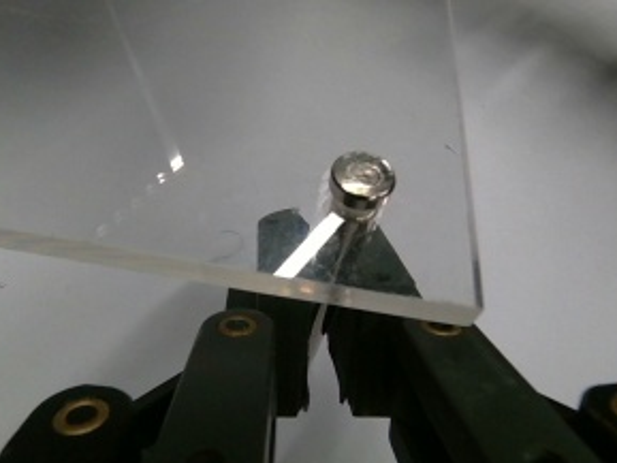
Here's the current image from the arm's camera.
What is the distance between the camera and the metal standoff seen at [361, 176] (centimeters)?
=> 8.7 cm.
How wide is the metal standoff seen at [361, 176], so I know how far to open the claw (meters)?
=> 0.012 m.
